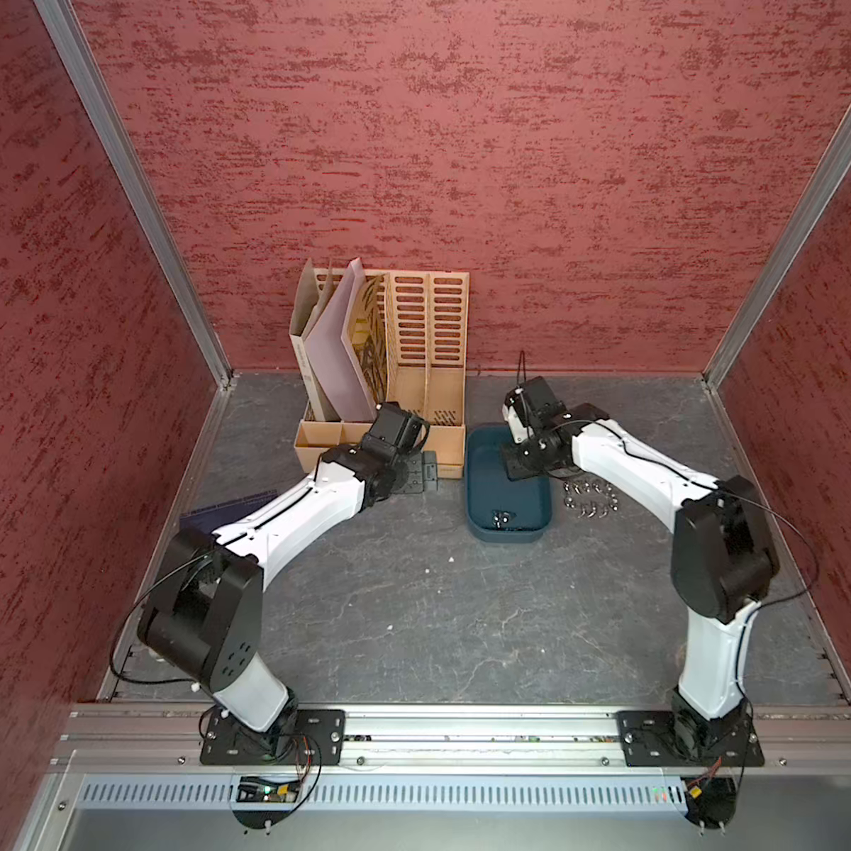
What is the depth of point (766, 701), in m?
0.798
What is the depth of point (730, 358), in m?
1.211
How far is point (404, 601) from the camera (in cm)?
89.1
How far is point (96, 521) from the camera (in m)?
0.825
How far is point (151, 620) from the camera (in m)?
0.468
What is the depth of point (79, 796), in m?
0.715
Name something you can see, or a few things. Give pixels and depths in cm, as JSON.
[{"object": "patterned gold black booklet", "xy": [369, 337], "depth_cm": 102.2}, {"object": "pile of silver wing nuts", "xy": [500, 518], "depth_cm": 97.8}, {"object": "aluminium front rail", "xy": [379, 737], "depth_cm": 76.8}, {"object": "beige plastic file organizer", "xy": [408, 332], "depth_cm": 117.4}, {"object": "brown cardboard folder", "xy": [310, 295], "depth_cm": 98.5}, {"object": "pink paper folder", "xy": [345, 384], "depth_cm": 102.4}]
